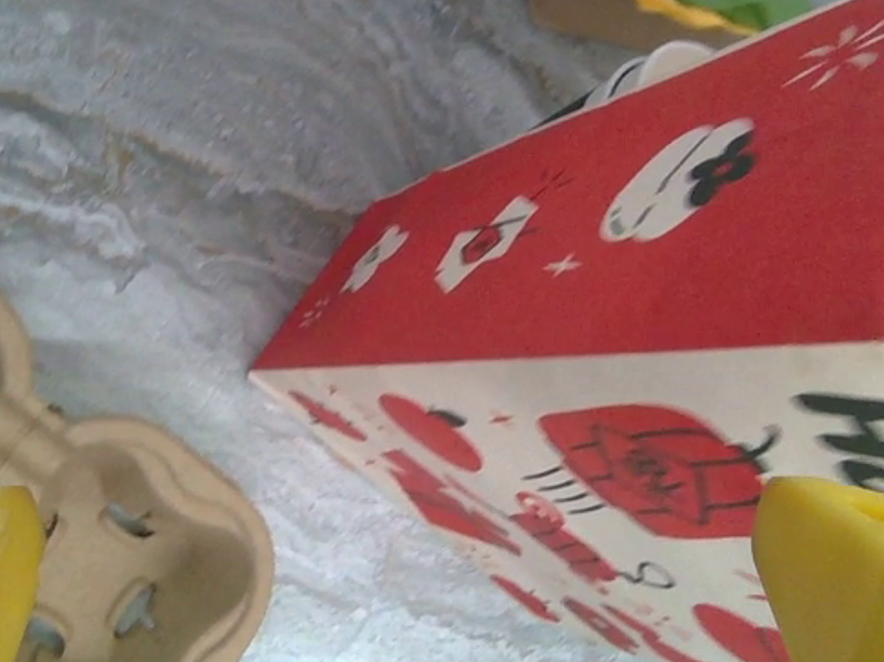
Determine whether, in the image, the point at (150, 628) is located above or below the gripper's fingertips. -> below
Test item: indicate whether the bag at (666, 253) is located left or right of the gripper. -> right
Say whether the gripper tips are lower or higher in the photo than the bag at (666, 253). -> lower
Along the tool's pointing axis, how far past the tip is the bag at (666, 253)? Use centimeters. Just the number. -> 7.0
